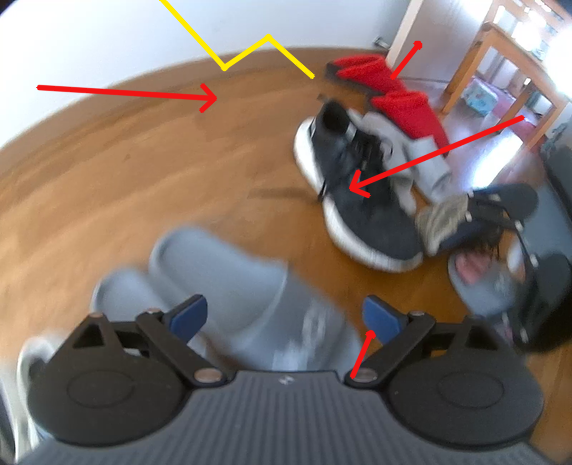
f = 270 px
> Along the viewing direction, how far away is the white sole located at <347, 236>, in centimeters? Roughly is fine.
28 centimeters
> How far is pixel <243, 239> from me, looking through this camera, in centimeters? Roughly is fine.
28 centimeters
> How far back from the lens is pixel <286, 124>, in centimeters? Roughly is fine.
40 centimeters
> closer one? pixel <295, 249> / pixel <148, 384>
pixel <148, 384>
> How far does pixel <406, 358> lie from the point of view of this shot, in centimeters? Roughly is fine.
7 centimeters
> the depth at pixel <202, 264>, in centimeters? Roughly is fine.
25 centimeters
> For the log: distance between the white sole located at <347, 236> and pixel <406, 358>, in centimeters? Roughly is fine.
22 centimeters
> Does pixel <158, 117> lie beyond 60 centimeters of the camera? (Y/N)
N
